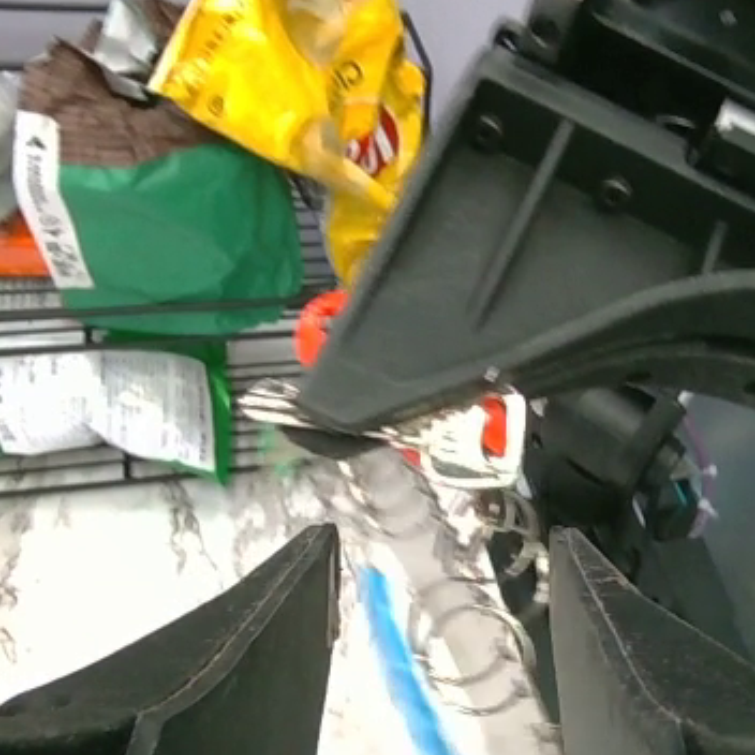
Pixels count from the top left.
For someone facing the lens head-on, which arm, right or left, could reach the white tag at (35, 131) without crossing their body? Right.
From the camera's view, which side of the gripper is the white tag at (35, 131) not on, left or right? Right.
